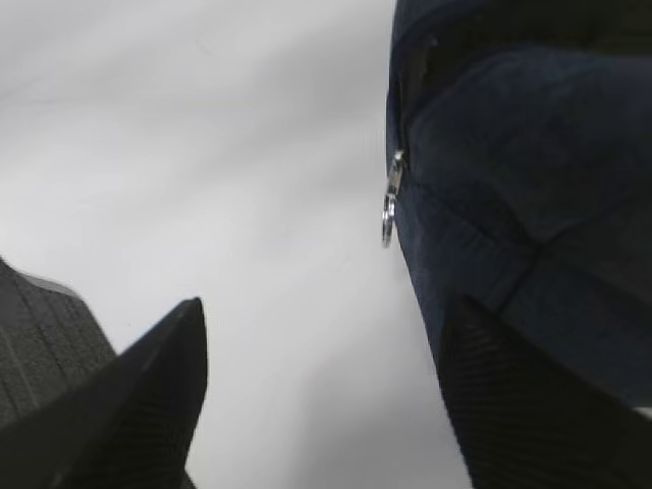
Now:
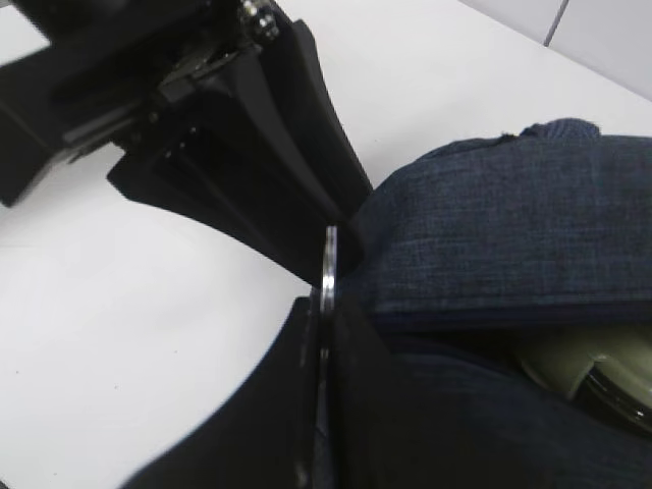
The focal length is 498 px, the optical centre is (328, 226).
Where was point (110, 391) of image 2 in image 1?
[154, 215]
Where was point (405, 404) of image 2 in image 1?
on the gripper
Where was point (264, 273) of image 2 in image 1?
[307, 106]
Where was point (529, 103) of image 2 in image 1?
out of view
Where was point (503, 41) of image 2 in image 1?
out of view
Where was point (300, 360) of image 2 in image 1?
on the gripper
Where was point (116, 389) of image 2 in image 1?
[160, 213]
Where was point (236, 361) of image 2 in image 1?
[281, 185]
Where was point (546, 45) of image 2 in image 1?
out of view
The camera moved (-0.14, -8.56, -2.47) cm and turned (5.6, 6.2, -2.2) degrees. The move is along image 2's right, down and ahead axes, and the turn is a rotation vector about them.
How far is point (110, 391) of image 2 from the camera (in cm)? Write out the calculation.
Match in image 1: (154, 215)
Lens distortion: small
Corrected for the turn = (154, 215) rotated by (-5.6, -6.2, 2.2) degrees = (90, 256)
Disparity in y = 256 − 391 = -135 px
Pixels from centre = 256 − 226 = 30 px
Depth = (focal length × move down − pixels from centre × move ahead) / disparity = (498 × (-8.56) − 30 × (-2.47)) / (-135) = (-4262.88 − (-74.1)) / (-135) = -4188.78 / (-135) = 31.0 cm
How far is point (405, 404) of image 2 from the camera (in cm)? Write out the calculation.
Match in image 1: it moves with the camera, so can't triangulate
Depth by eye ≈ 7.5 cm
